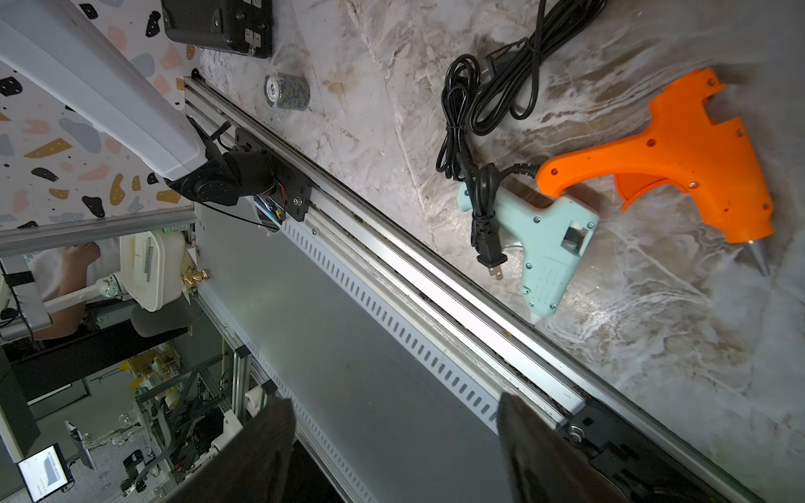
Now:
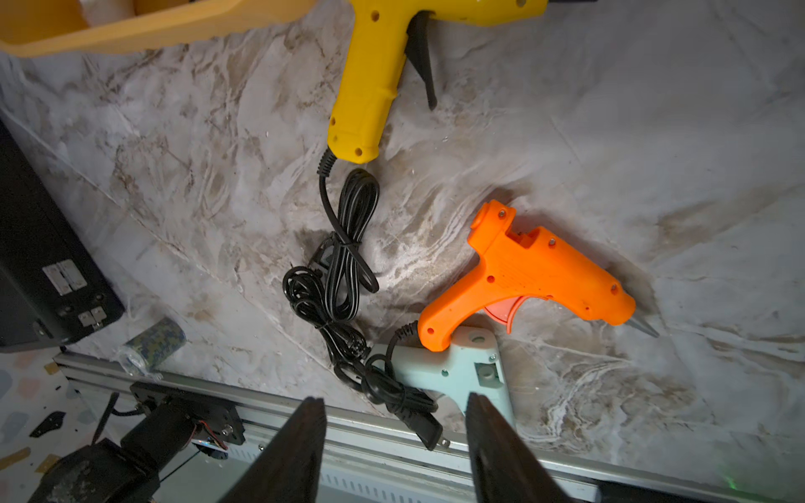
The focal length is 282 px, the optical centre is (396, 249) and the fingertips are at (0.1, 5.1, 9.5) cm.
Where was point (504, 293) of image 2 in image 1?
[653, 162]
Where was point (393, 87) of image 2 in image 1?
out of view
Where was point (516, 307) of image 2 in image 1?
[645, 190]
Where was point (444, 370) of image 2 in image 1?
[537, 218]
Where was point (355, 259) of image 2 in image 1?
[531, 72]
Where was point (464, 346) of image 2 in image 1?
[574, 201]
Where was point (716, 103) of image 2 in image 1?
out of view
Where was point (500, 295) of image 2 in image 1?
[647, 163]
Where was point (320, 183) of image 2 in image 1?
out of view
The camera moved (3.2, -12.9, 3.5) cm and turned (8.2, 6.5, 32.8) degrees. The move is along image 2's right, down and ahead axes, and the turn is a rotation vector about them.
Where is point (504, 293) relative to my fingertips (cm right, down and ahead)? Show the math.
In image 1: (653, 162)
Lens distortion: small
Without the rotation = (653, 162) rotated by (-8.2, -6.5, -32.8) degrees = (525, 108)
Parallax in y = 108 - 293 = -185 px
Pixels from centre = 108 - 249 = -141 px
Depth = (focal length * move down - pixels from centre * move ahead) / parallax = (282 * (-12.9) - (-141) * 3.5) / (-185) = (-3637.8 - (-493.5)) / (-185) = -3144.3 / (-185) = 17.0 cm
Right of the camera ≈ 6.5 cm
Down from the camera ≈ 2.4 cm
Offset = (right, down, depth) - fingertips = (6.5, 2.4, 17.0) - (0.1, 5.1, 9.5) = (6.4, -2.7, 7.5) cm
Is that point where the fingertips would close? no
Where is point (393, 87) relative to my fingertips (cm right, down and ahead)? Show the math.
In image 1: out of view, so can't triangulate
Depth ≈ 16.0 cm
Right of the camera ≈ -0.1 cm
Down from the camera ≈ -8.6 cm
Offset = (right, down, depth) - fingertips = (-0.1, -8.6, 16.0) - (0.1, 5.1, 9.5) = (-0.2, -13.7, 6.5) cm
Is that point where the fingertips would close? no
